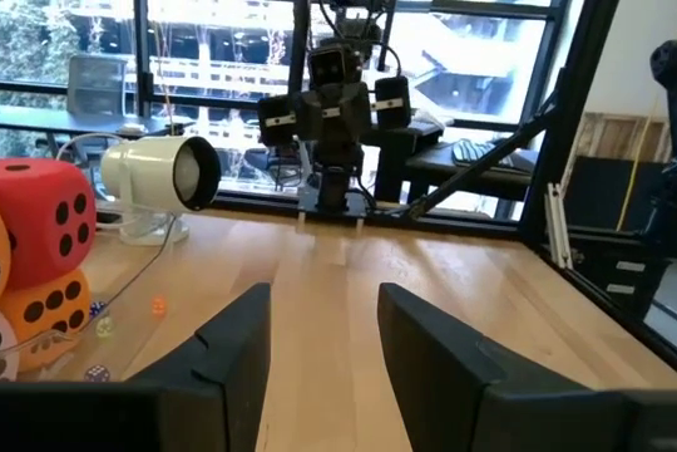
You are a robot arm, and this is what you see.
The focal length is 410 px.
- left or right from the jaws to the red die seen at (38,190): Left
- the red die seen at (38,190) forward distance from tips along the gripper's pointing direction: 188 millimeters
